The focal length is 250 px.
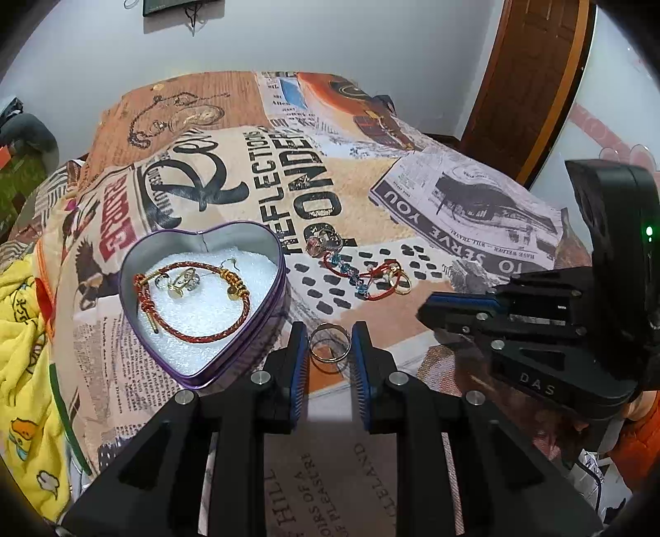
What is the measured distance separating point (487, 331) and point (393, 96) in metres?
1.82

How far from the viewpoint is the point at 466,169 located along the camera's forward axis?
311 millimetres

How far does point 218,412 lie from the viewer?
2.54 inches

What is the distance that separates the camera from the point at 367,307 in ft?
0.56

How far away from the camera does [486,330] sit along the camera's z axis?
0.12m

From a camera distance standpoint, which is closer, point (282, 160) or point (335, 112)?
point (282, 160)

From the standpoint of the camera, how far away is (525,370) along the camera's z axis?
0.08m

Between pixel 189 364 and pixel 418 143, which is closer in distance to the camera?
pixel 189 364

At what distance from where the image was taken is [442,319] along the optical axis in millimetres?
152

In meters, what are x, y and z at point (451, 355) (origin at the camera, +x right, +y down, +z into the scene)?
(0.083, 0.062, 0.154)

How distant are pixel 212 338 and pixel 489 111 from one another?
2244 millimetres

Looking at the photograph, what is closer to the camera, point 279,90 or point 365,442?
point 365,442

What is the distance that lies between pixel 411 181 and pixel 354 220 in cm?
10.3

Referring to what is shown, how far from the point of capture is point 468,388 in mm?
138

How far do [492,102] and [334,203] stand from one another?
82.14 inches

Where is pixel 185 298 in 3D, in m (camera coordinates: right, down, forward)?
(-0.081, 0.018, 0.123)

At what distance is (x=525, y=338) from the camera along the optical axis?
0.10 m
